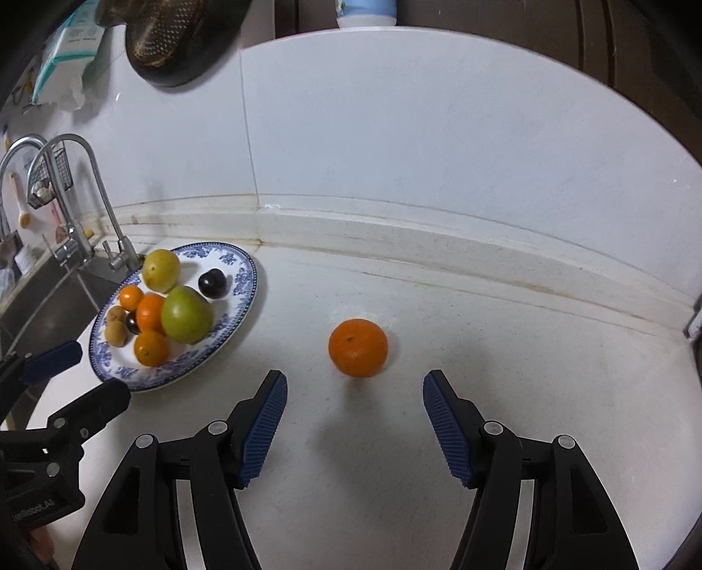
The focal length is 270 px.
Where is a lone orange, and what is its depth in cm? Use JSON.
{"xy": [358, 347], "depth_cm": 17.4}
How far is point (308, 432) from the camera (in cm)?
16.0
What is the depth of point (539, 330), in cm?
21.8
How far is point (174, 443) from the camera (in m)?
0.07
